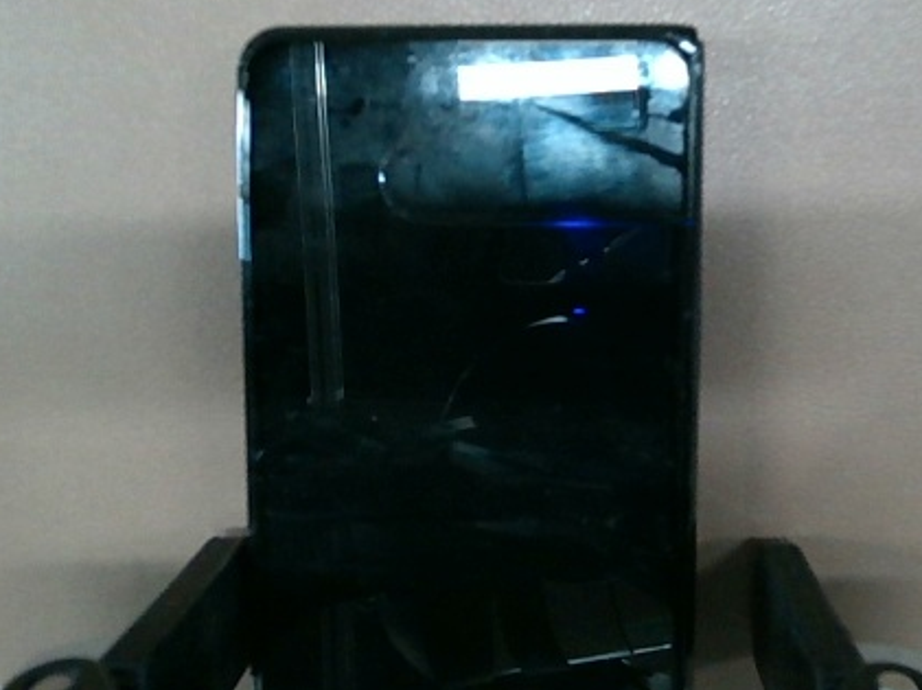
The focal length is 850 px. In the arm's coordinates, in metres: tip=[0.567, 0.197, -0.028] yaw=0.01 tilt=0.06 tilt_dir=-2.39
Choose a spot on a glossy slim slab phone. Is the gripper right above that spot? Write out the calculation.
Glossy slim slab phone: pixel (469, 213)
Going straight down, the gripper lands at: (507, 560)
Offset right in the picture ≈ -0.001 m
Offset up in the picture ≈ 0.070 m
Picture right, in the arm's axes = (cos(yaw), sin(yaw)) = (cos(0.01), sin(0.01)) = (1.000, 0.010)
Picture up, in the arm's axes = (-sin(yaw), cos(yaw)) = (-0.010, 1.000)
Move = offset right × picture right + offset up × picture up = -0.001 × (1.000, 0.010) + 0.070 × (-0.010, 1.000) = (-0.002, 0.070) m
Goal = tip + move = (0.567, 0.197) + (-0.002, 0.070) = (0.565, 0.267) m
Distance to move = √((-0.002)² + 0.070²) = 0.070 m
Lined up (within 0.02 m)? 0.070 ≥ 0.02, so no
